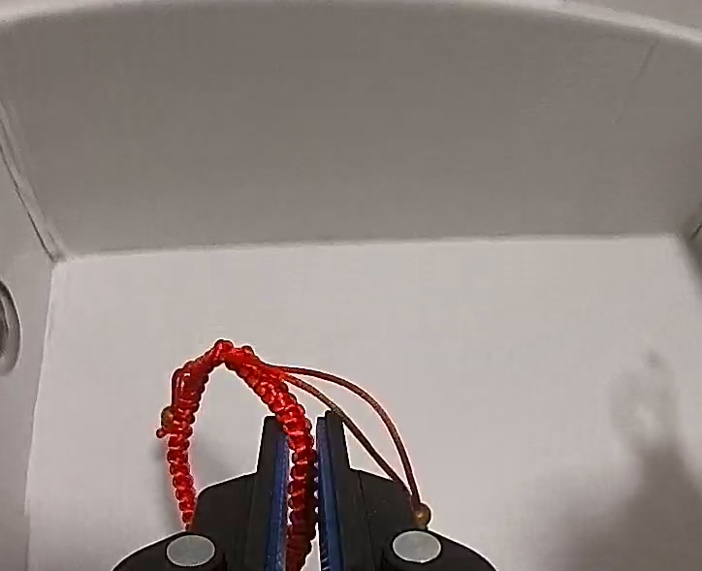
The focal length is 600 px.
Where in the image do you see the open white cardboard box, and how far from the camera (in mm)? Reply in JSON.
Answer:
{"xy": [352, 124], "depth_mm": 204}

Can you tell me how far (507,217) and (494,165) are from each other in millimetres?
36

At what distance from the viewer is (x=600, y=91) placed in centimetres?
20.3

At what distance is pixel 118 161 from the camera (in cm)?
19.7

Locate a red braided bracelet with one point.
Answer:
(294, 434)

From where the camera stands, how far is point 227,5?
0.156 metres

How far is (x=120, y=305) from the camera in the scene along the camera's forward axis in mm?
226

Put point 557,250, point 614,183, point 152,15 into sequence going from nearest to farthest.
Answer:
point 152,15
point 614,183
point 557,250

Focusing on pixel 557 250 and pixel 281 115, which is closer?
pixel 281 115

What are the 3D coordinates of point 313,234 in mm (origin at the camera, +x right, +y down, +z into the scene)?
(-16, -22, 250)

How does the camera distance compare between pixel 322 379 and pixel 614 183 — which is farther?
pixel 614 183

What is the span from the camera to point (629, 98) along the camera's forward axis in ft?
0.682

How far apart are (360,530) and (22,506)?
150 mm

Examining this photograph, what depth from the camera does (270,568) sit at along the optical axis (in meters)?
0.074

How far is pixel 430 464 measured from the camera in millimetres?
205

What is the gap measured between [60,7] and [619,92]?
196 millimetres

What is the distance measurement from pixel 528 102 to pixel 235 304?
13.7 cm

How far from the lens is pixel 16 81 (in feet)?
0.520

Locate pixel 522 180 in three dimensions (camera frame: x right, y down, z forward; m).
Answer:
(0.072, -0.043, 0.240)
